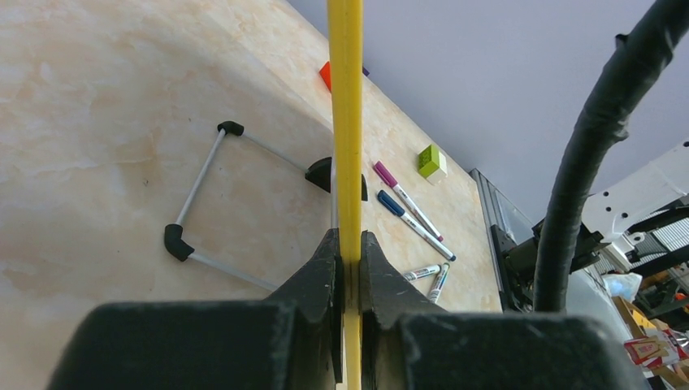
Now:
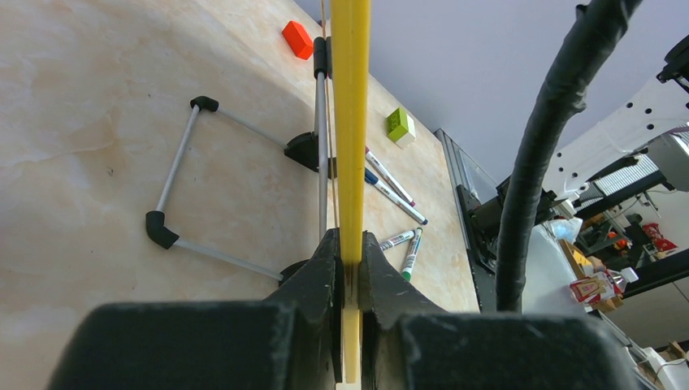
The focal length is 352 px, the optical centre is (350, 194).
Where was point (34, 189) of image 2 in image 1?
[77, 191]
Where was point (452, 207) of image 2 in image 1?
[485, 247]
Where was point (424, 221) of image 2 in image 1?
[452, 257]
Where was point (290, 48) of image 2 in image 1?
[326, 85]
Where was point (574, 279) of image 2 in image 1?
[629, 337]
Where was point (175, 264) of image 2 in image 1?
[193, 271]
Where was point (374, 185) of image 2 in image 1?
[400, 217]
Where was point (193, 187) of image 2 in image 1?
[219, 202]
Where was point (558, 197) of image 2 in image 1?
[605, 239]
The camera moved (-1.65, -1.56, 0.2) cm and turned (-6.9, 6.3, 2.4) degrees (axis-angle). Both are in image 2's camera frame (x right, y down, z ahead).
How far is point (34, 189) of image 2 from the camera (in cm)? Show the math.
Same point in image 1: (77, 191)
Lens distortion: small
Corrected for the turn = (77, 191) rotated by (6.9, -6.3, -2.4) degrees = (6, 159)
Shift in y = 159 - 189 = -30 px
Pixels from centre = 159 - 194 = -35 px
Depth = (focal length * move down - pixels from centre * move ahead) / shift = (352 * (-1.56) - (-35) * 0.2) / (-30) = (-549.12 - (-7)) / (-30) = -542.12 / (-30) = 18.1 cm
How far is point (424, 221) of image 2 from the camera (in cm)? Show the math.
Same point in image 1: (452, 257)
Lens distortion: small
Corrected for the turn = (452, 257) rotated by (6.9, -6.3, -2.4) degrees = (412, 210)
Shift in x = 412 - 424 = -12 px
Pixels from centre = 412 - 350 = 62 px
Depth = (focal length * move right - pixels from centre * move ahead) / shift = (352 * (-1.65) - 62 * 0.2) / (-12) = (-580.8 - 12.4) / (-12) = -593.2 / (-12) = 49.4 cm
